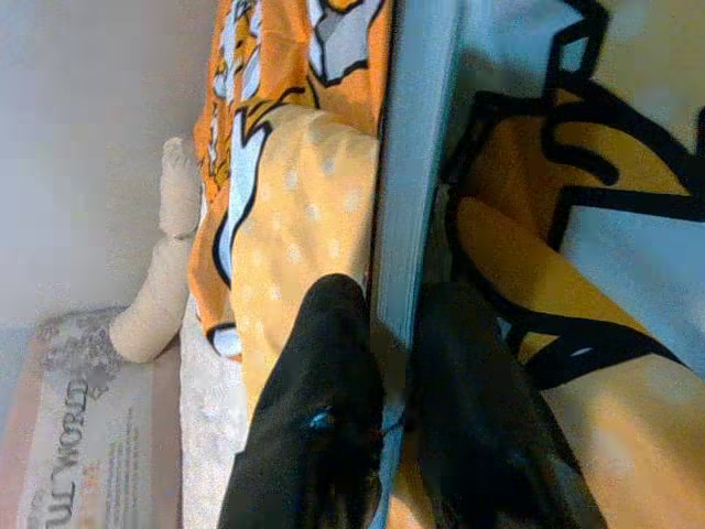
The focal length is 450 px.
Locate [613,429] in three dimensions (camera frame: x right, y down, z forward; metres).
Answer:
(0.046, 0.030, 0.078)

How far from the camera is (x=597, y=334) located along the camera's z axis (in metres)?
0.089

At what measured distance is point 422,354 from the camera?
73mm

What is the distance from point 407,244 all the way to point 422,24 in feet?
0.113

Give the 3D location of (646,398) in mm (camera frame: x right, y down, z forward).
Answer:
(49, 23, 74)

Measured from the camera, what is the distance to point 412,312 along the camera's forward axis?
0.079 meters

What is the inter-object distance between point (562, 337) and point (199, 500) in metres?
0.823

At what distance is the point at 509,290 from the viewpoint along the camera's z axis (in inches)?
4.18

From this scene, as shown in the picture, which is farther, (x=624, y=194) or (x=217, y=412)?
(x=217, y=412)

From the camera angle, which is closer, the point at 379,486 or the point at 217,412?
the point at 379,486

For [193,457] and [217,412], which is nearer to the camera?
[217,412]

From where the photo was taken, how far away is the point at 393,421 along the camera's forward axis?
85mm

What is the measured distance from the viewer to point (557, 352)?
0.302 feet

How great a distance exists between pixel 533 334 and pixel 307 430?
2.32 inches

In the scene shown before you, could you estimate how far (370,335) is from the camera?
0.081m

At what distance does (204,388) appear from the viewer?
2.669ft

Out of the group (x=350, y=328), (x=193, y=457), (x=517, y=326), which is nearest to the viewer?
(x=350, y=328)

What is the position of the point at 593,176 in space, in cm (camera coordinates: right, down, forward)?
(5.7, -2.0, 10.5)

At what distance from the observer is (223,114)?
770 millimetres

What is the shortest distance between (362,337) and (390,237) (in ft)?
0.058

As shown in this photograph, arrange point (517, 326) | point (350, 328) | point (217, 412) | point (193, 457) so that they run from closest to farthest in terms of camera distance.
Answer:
point (350, 328) → point (517, 326) → point (217, 412) → point (193, 457)
